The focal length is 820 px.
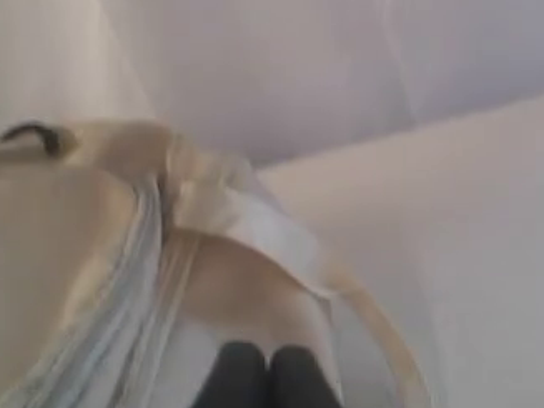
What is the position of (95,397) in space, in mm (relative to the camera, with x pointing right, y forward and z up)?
(-67, 312, -73)

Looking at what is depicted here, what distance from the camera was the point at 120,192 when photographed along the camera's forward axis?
48.2cm

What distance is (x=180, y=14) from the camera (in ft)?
2.50

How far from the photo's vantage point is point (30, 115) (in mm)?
853

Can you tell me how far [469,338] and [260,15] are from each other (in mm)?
388

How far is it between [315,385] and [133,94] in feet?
2.44

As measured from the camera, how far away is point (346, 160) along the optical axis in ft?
2.41

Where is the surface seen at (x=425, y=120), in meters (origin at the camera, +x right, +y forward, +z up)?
(0.148, 0.791, 0.080)

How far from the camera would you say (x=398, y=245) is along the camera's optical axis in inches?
23.44

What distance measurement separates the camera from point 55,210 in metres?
0.49

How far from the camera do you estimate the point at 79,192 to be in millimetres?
496

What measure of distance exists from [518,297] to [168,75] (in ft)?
1.39

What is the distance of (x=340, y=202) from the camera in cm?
67.6

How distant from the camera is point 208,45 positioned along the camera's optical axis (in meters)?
0.78

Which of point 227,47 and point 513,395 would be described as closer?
point 513,395

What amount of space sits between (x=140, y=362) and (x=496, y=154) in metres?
0.41

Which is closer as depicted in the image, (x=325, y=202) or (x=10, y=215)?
(x=10, y=215)

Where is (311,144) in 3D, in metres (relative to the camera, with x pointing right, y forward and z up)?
(0.040, 0.809, 0.059)

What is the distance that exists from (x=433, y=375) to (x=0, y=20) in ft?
1.83

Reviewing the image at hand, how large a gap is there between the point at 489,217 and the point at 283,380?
50.8cm
